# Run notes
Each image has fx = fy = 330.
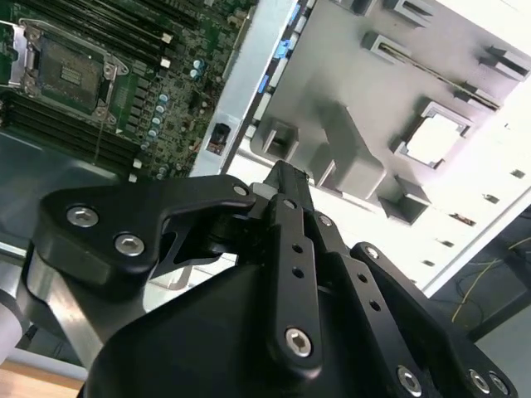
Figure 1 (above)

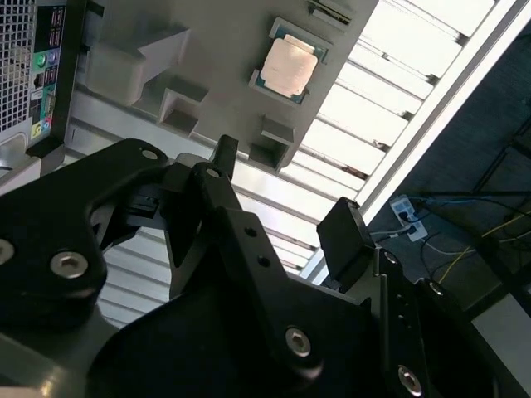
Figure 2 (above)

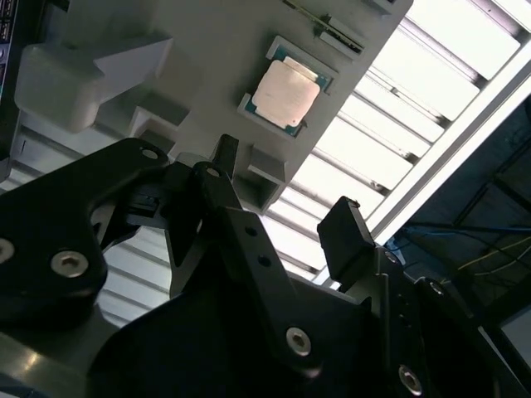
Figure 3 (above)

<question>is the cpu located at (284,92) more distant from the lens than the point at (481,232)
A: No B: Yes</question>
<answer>A</answer>
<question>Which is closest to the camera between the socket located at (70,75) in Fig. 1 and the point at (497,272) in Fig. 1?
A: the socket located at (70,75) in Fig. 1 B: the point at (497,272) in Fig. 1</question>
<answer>A</answer>
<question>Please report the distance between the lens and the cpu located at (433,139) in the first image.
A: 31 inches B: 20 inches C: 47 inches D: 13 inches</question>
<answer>D</answer>
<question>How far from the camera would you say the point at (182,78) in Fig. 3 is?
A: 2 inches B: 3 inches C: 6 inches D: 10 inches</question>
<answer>D</answer>
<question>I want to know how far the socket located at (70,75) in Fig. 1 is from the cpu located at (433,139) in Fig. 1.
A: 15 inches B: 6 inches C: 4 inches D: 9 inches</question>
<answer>A</answer>
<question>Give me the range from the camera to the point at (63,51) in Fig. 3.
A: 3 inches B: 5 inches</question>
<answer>B</answer>
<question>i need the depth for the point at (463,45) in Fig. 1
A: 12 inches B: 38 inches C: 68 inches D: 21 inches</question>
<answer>A</answer>
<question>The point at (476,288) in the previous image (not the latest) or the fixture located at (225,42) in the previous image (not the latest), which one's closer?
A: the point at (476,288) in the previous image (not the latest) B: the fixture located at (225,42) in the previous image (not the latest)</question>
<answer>B</answer>
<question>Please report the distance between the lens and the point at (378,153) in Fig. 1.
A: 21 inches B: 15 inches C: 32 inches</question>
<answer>B</answer>
